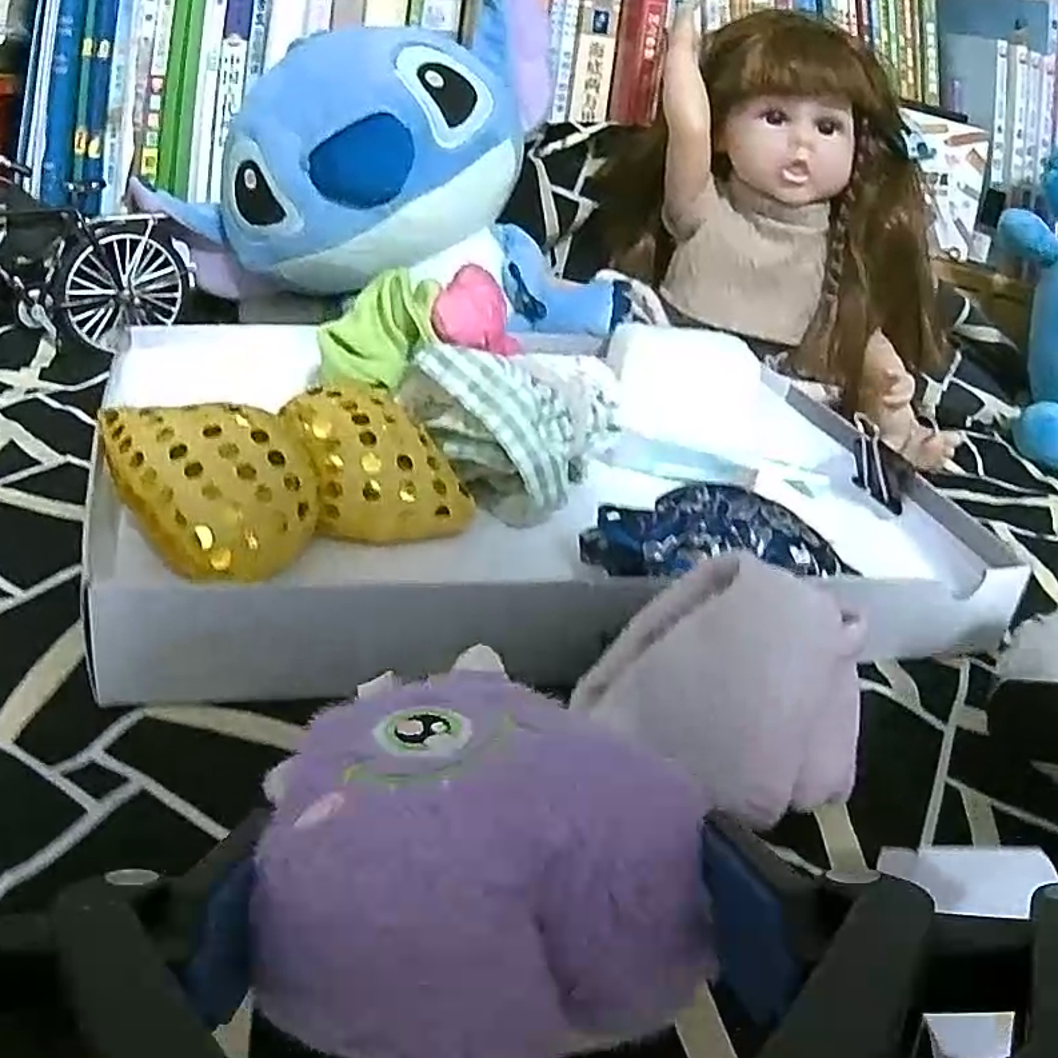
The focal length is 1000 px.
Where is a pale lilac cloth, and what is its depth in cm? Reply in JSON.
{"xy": [746, 685], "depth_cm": 21.2}
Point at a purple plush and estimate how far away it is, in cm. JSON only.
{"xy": [479, 885], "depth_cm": 11.9}
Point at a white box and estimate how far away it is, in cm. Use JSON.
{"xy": [319, 631], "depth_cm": 24.8}
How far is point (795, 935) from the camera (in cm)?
9.6
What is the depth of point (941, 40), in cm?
59.6
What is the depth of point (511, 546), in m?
0.338
